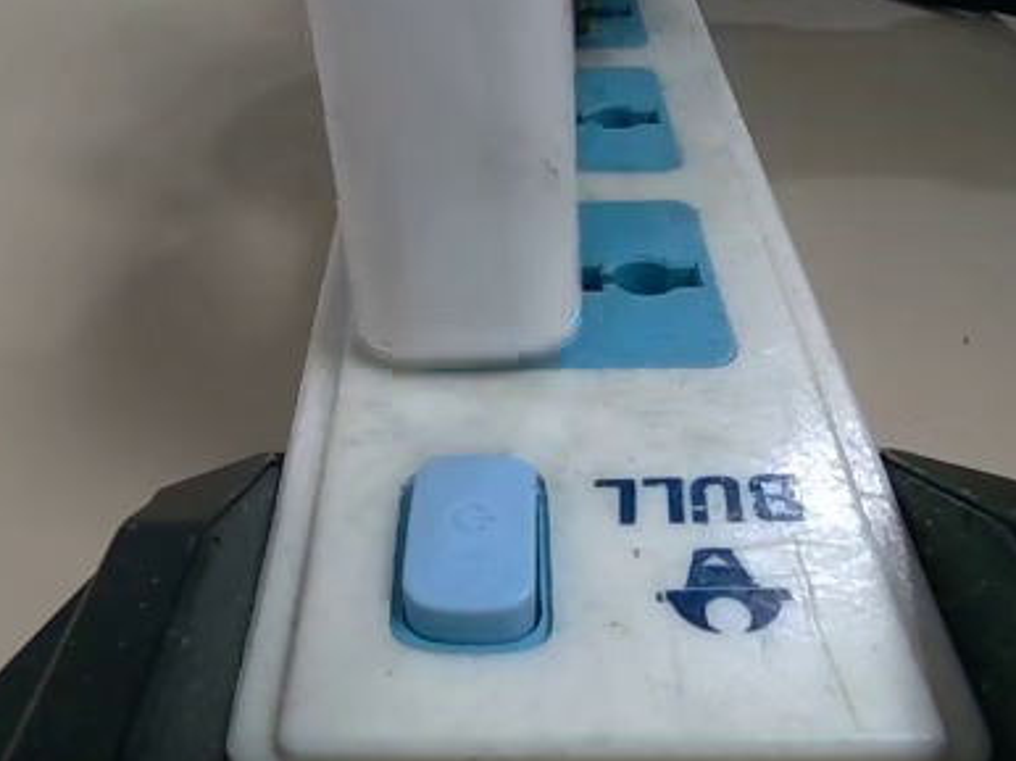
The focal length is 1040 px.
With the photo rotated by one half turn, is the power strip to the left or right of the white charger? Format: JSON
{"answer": "left"}
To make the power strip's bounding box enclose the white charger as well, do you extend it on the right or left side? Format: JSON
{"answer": "left"}
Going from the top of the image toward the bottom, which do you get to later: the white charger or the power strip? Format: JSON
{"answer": "the power strip"}
